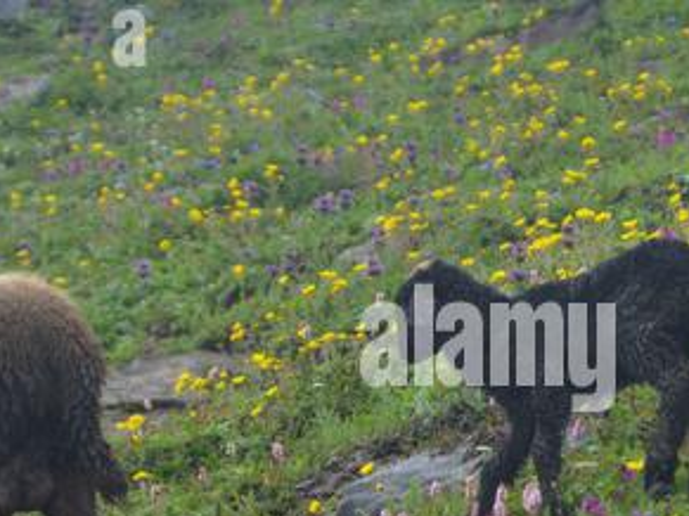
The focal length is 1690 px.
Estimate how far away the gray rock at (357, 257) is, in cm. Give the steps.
Edge pixels: (338, 255), (381, 262)
True size ≈ 38.4 cm
Size in pixels = √((381 - 338)² + (262 - 255)²) = 44 px
Depth = focal length × true size / size in pixels = 1690 × 38.4 / 44 = 1474.9 cm
